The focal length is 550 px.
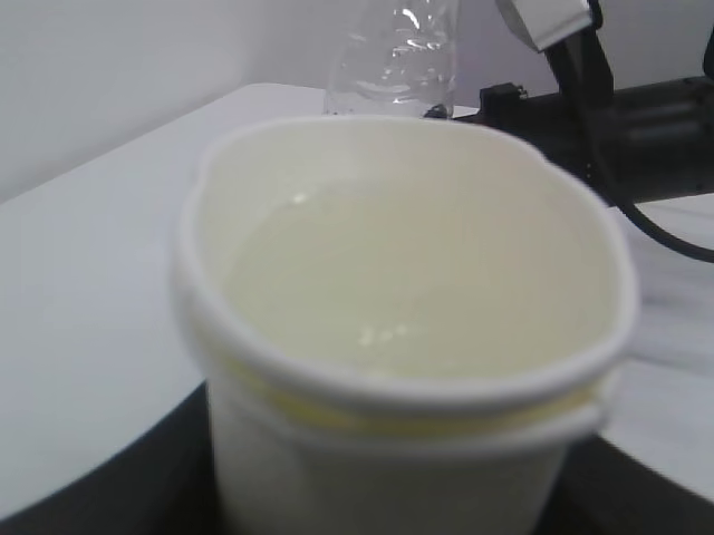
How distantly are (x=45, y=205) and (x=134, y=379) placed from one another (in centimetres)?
19.8

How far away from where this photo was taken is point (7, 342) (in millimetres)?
255

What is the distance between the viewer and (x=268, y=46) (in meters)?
0.646

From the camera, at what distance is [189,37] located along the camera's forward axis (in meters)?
0.519

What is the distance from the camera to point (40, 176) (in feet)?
1.329

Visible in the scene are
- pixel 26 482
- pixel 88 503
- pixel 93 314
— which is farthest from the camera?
pixel 93 314

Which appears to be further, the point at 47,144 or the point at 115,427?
the point at 47,144

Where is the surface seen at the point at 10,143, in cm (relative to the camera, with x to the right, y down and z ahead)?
(-23.5, -7.2, 37.5)

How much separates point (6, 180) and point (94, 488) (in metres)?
0.386

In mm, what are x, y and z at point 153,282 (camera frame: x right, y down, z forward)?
(-110, 18, 298)

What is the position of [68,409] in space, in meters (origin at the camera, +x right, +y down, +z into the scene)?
(-0.115, 0.064, 0.221)

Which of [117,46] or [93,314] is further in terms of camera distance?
[117,46]

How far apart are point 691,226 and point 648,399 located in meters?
0.180

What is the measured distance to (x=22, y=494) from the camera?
18.9cm

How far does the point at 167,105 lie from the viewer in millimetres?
514

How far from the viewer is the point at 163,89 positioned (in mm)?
505

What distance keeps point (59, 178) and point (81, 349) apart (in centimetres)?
20.8

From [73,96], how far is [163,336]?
0.251 meters

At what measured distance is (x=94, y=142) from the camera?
1.460 feet

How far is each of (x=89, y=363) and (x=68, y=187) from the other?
201 millimetres

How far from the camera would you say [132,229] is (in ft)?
1.134

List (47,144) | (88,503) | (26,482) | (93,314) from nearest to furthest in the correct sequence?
(88,503), (26,482), (93,314), (47,144)
